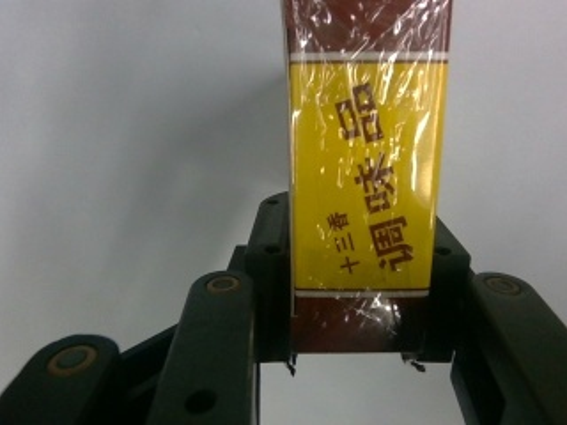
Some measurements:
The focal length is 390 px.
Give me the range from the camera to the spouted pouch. Spouted pouch not visible.
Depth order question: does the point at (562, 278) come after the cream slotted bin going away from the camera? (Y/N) Not found.
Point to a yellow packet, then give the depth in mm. (365, 169), 68mm
